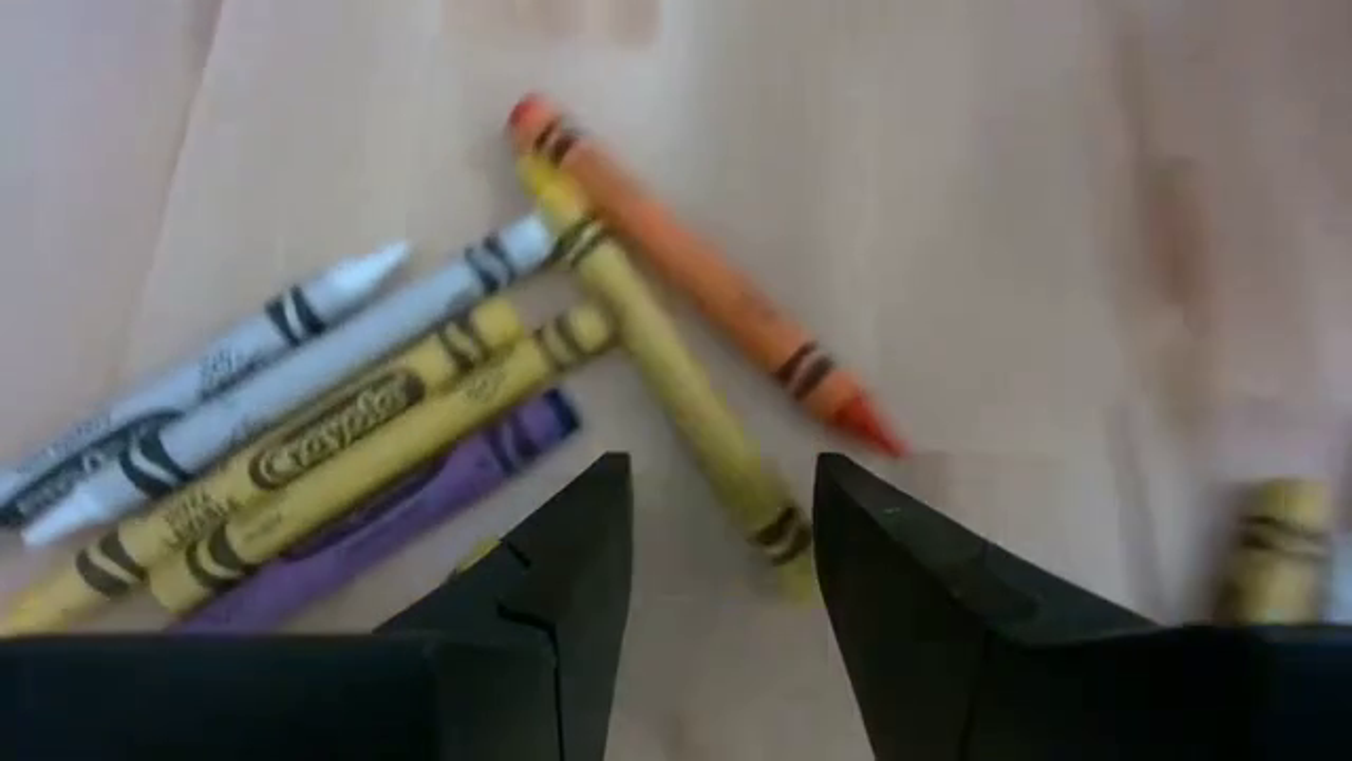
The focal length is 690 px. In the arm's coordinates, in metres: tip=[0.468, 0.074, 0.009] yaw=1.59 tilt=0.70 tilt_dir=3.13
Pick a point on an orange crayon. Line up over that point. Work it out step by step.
Orange crayon: at (708, 275)
Going straight down, the gripper lands at: (738, 495)
Error right in the image ≈ -0.004 m
Error up in the image ≈ 0.037 m
Image right, in the arm's axes = (cos(yaw), sin(yaw)) = (cos(1.59), sin(1.59)) = (-0.019, 1.000)
Image up, in the arm's axes = (-sin(yaw), cos(yaw)) = (-1.000, -0.019)
Move = error right × image right + error up × image up = -0.004 × (-0.019, 1.000) + 0.037 × (-1.000, -0.019) = (-0.037, -0.005) m
Goal = tip + move = (0.468, 0.074) + (-0.037, -0.005) = (0.431, 0.069) m
Distance to move = √((-0.037)² + (-0.005)²) = 0.037 m
Lined up before the move (within 0.02 m)? 0.037 ≥ 0.02, so no
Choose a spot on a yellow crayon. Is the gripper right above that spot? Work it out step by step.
Yellow crayon: at (677, 392)
Going straight down, the gripper lands at: (738, 495)
Error right in the image ≈ -0.010 m
Error up in the image ≈ 0.016 m
Image right, in the arm's axes = (cos(yaw), sin(yaw)) = (cos(1.59), sin(1.59)) = (-0.019, 1.000)
Image up, in the arm's axes = (-sin(yaw), cos(yaw)) = (-1.000, -0.019)
Move = error right × image right + error up × image up = -0.010 × (-0.019, 1.000) + 0.016 × (-1.000, -0.019) = (-0.016, -0.010) m
Goal = tip + move = (0.468, 0.074) + (-0.016, -0.010) = (0.452, 0.064) m
Distance to move = √((-0.016)² + (-0.010)²) = 0.019 m
Lined up (within 0.02 m)? 0.019 < 0.02, so yes
